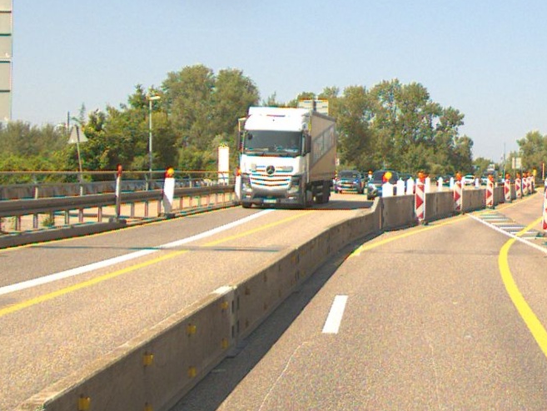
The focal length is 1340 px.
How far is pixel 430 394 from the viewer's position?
9199mm

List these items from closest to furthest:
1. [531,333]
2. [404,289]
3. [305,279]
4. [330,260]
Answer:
[531,333], [404,289], [305,279], [330,260]

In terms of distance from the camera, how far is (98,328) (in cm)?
1327

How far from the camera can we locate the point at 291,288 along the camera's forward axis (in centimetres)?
1654

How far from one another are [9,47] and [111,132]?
2278 centimetres

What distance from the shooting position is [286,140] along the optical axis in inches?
2210

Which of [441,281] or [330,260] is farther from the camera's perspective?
[330,260]

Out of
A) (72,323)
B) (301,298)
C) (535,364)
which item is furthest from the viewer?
(301,298)

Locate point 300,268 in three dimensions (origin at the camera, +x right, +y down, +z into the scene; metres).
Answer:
(0.35, 0.77, 17.45)

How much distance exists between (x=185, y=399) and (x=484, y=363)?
9.23 feet

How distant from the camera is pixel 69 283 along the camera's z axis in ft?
59.7

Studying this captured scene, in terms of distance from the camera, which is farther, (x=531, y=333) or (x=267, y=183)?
(x=267, y=183)

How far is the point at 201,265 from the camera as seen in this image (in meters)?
21.2

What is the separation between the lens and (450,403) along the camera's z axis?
8888 millimetres

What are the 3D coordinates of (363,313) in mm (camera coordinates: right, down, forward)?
(975, 1110, 14577)

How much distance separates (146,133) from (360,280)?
143 ft

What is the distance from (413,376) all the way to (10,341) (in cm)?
402

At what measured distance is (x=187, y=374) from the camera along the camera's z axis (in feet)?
30.2

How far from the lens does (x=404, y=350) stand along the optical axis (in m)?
11.5

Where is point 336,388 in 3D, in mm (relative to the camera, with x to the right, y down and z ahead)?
(446, 1223, 9465)

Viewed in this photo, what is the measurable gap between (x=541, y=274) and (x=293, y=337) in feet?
27.4

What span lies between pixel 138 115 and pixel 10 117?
78.3 ft

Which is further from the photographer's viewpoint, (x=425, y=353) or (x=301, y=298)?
(x=301, y=298)
